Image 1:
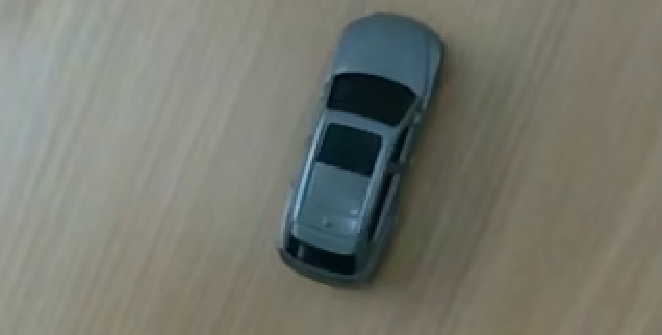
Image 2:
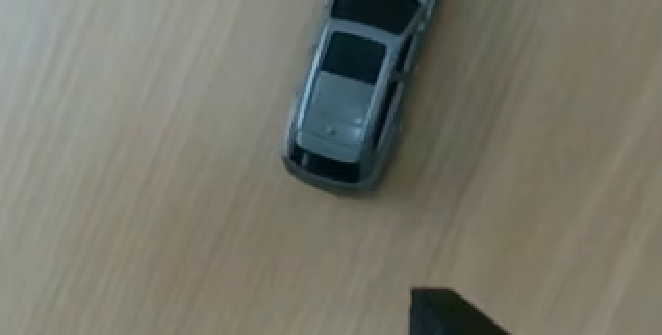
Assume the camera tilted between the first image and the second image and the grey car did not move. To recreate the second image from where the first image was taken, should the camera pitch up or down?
down
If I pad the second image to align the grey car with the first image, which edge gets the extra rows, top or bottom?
top
